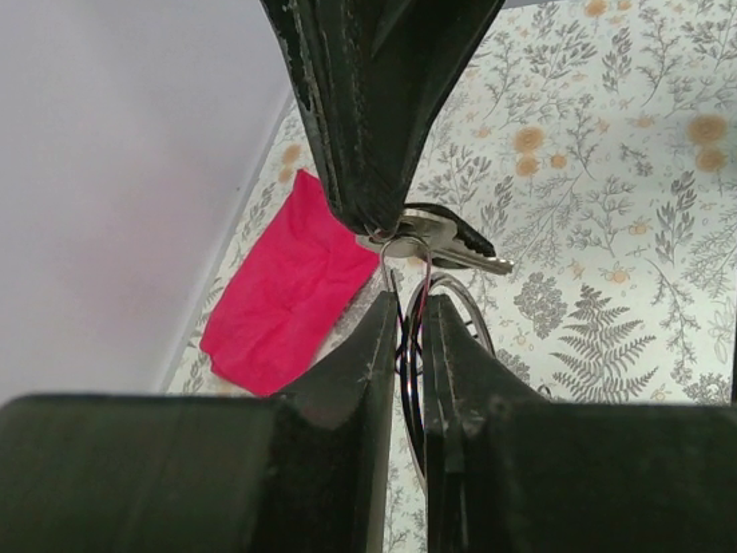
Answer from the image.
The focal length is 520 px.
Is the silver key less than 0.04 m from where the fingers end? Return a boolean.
True

